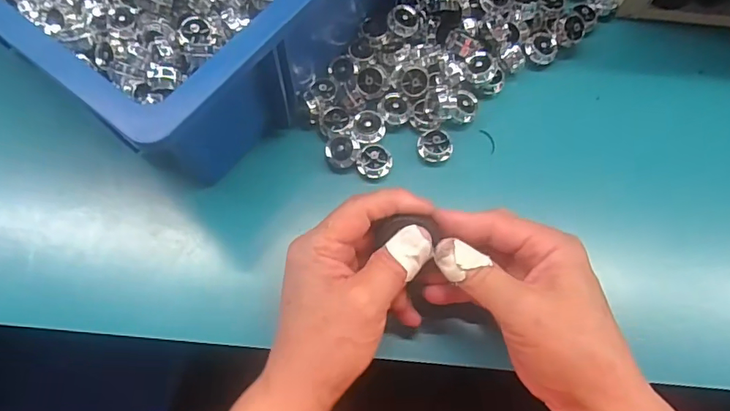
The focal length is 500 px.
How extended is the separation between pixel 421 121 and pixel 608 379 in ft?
0.706

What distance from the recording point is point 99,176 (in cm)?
36.4

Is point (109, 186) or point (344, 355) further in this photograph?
point (109, 186)

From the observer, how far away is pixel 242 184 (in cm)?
36.5

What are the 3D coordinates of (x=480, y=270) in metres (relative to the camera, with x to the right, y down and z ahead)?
(0.061, 0.034, 0.266)

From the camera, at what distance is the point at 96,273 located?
1.111 ft

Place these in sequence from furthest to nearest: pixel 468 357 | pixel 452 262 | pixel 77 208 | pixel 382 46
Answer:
pixel 382 46 → pixel 77 208 → pixel 468 357 → pixel 452 262

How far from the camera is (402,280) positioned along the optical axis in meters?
0.273

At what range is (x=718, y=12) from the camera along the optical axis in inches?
16.87

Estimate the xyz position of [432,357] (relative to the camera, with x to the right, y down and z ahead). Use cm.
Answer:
(4.3, 9.8, 32.4)

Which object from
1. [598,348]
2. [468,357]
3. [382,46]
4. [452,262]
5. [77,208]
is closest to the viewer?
[598,348]

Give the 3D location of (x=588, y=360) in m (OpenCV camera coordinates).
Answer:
(0.107, 0.074, 0.241)

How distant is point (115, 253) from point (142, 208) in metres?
0.035

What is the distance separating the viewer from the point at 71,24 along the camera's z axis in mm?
365

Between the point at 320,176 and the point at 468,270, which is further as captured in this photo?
the point at 320,176

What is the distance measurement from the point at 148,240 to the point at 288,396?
161 millimetres

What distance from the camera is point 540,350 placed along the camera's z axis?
9.64 inches

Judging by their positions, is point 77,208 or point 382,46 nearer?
point 77,208

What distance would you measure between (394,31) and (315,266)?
0.711 ft

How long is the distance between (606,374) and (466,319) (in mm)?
97

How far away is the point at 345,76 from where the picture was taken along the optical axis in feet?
1.275

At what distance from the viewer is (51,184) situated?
14.28 inches

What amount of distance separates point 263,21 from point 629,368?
0.866 feet
